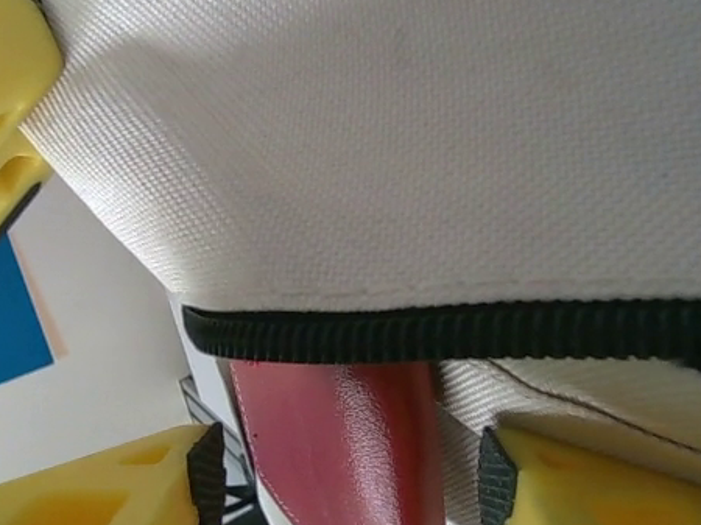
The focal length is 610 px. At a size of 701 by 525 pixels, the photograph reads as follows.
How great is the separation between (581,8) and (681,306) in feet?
0.103

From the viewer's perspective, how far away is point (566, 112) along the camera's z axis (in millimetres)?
64

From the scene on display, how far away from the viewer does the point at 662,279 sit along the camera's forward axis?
2.41 inches

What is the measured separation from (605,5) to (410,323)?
0.133 ft

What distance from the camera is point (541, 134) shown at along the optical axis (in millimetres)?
65

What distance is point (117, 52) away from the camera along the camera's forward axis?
8.7 centimetres

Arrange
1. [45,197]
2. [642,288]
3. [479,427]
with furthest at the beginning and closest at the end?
[45,197], [479,427], [642,288]

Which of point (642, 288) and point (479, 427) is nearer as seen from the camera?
point (642, 288)

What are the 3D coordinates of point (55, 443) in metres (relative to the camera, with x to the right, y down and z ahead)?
(-0.332, 0.203, 0.690)

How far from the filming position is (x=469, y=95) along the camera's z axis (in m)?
0.069

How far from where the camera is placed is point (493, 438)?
0.288 ft

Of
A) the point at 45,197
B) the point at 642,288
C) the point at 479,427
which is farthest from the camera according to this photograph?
the point at 45,197

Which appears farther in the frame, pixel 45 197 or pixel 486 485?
pixel 45 197

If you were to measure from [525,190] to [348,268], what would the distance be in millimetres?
24

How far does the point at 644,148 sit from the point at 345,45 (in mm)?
37

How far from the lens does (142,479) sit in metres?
0.074

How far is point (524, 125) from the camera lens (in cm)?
6.6

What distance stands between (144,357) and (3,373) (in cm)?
14.8

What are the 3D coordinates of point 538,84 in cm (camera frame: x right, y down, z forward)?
(2.0, -1.9, 6.5)

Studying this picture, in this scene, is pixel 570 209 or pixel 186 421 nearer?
pixel 570 209

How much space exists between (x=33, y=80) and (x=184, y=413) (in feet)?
2.384

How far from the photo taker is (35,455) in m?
0.680

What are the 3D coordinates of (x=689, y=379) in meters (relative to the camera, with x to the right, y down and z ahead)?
(0.035, 0.012, 0.064)
